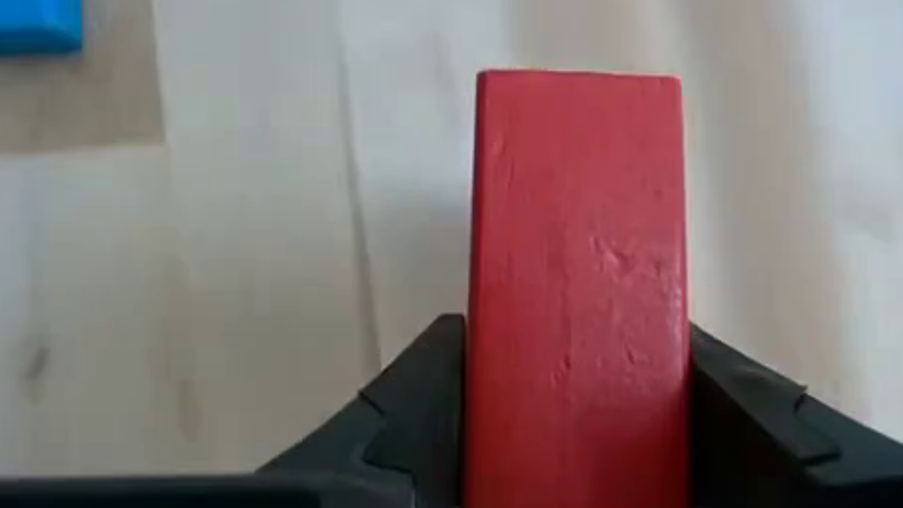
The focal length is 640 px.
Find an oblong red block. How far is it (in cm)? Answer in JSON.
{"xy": [577, 354], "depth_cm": 8.2}
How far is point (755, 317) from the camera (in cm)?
17.6
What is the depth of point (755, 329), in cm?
17.6
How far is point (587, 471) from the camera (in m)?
0.079
